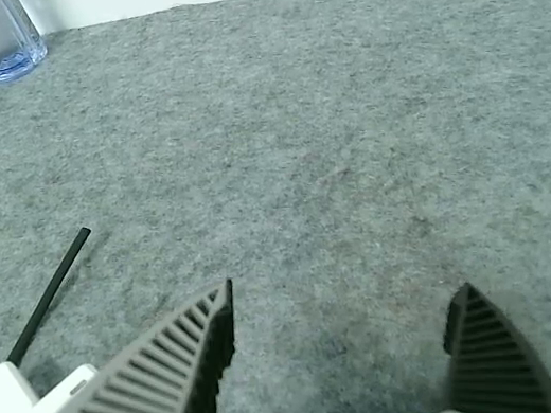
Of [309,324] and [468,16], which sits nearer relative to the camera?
[309,324]

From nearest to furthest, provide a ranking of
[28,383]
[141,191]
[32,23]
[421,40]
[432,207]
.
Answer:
1. [28,383]
2. [432,207]
3. [141,191]
4. [421,40]
5. [32,23]

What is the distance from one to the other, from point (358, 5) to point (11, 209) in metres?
0.284

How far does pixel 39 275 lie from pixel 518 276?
232 mm

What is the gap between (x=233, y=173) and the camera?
276mm

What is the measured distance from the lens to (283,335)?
0.207 m

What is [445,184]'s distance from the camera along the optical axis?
0.244 m

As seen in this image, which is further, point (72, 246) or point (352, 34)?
point (352, 34)

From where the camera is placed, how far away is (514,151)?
250 mm

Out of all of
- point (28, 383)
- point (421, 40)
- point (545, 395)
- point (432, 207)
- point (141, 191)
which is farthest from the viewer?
point (421, 40)

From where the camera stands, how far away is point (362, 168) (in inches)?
10.26

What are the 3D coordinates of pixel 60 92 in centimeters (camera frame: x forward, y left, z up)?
(36.2, 16.0, 8.5)

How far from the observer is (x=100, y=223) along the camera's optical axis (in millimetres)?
268

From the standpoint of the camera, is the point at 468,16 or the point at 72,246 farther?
the point at 468,16

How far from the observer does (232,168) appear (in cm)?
27.8

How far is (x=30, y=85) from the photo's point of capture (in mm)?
376

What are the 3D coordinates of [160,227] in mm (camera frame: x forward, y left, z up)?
(258, 62, -11)

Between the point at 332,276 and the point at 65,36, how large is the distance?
341mm

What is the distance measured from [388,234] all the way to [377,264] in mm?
18

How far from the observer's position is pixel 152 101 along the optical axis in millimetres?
335

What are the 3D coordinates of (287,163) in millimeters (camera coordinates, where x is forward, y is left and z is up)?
(273, -7, 25)

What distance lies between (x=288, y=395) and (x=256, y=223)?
90 millimetres

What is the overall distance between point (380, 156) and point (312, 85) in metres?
0.081
